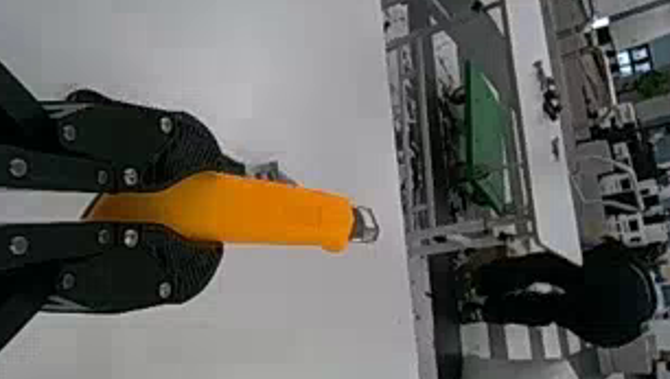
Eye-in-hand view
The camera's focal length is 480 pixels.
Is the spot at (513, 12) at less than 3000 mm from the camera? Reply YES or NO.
YES

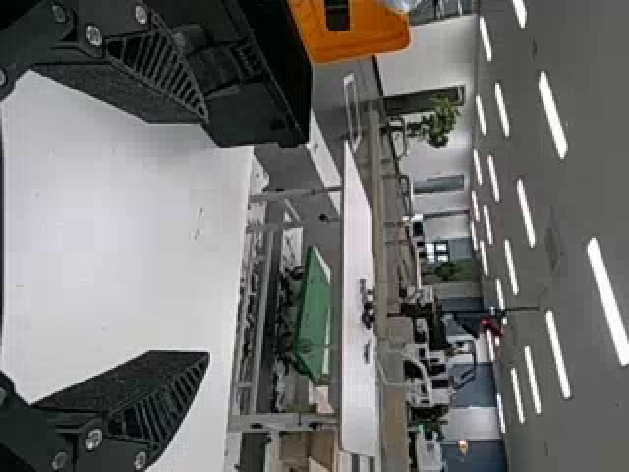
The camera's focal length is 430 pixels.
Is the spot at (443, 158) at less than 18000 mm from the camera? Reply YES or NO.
YES

